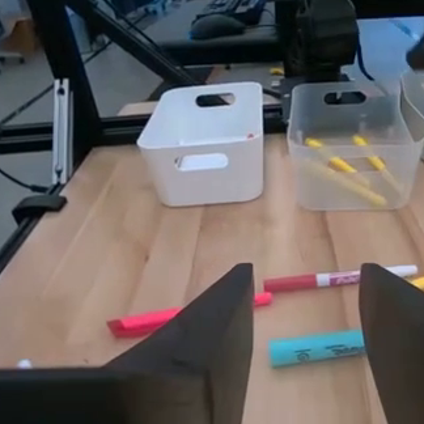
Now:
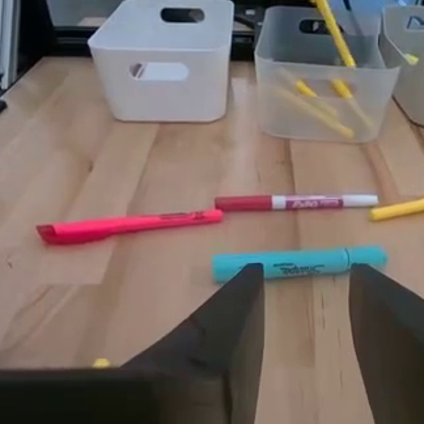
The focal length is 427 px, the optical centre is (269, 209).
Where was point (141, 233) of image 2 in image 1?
hidden
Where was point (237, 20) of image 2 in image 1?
[265, 93]
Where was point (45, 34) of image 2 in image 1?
[93, 127]
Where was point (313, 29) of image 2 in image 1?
[336, 99]
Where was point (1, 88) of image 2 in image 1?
[60, 183]
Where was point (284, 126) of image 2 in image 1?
[320, 200]
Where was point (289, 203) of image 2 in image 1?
[333, 280]
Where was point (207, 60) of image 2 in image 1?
[244, 148]
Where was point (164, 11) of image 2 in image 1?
[198, 98]
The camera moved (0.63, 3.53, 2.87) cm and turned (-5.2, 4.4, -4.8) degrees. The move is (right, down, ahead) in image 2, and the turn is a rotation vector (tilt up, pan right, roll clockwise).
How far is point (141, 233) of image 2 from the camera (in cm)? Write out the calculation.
In image 1: hidden, so can't triangulate
Estimated depth ≈ 32.3 cm
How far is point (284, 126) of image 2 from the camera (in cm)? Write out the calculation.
In image 1: (320, 200)
Lens distortion: small
Without the rotation = (320, 200) rotated by (5.2, -4.4, 4.8) degrees = (289, 164)
Parallax in y = 164 - 126 = 38 px
Pixels from centre = 164 - 209 = -45 px
Depth = (focal length · move down - pixels from centre · move ahead) / parallax = (427 · 3.53 - (-45) · 2.87) / 38 = (1507.31 - (-129.15)) / 38 = 1636.46 / 38 = 43.1 cm
